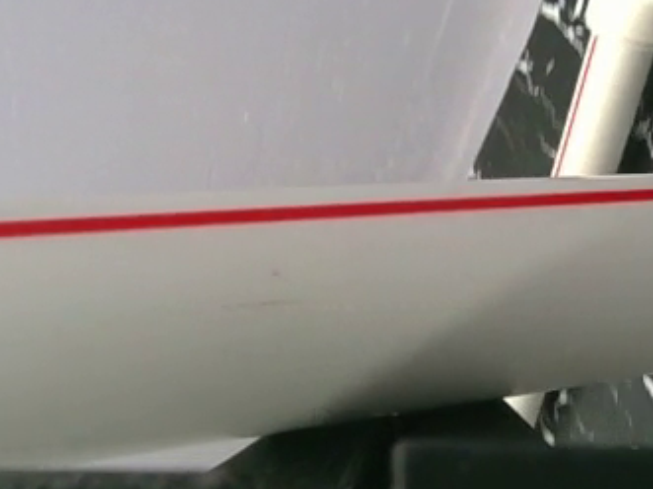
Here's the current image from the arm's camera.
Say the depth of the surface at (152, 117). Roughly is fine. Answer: 17 inches
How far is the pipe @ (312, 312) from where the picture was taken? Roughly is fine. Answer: 3 inches
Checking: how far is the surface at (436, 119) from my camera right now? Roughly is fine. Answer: 18 inches
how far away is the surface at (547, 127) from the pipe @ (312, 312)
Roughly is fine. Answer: 13 inches
